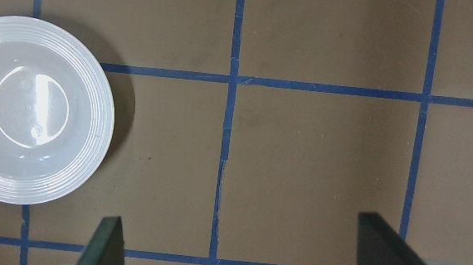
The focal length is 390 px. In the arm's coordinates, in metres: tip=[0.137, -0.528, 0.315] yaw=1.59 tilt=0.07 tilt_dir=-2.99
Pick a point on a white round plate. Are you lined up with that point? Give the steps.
White round plate: at (27, 100)
Spot straight below the gripper: (222, 119)
Error right in the picture ≈ -0.238 m
Error up in the picture ≈ 0.031 m
Picture right, in the arm's axes = (cos(yaw), sin(yaw)) = (cos(1.59), sin(1.59)) = (-0.019, 1.000)
Picture up, in the arm's axes = (-sin(yaw), cos(yaw)) = (-1.000, -0.019)
Move = error right × picture right + error up × picture up = -0.238 × (-0.019, 1.000) + 0.031 × (-1.000, -0.019) = (-0.026, -0.239) m
New position = tip + move = (0.137, -0.528) + (-0.026, -0.239) = (0.111, -0.767) m
Length of the move = √((-0.026)² + (-0.239)²) = 0.240 m
Lined up (within 0.02 m)? 0.240 ≥ 0.02, so no
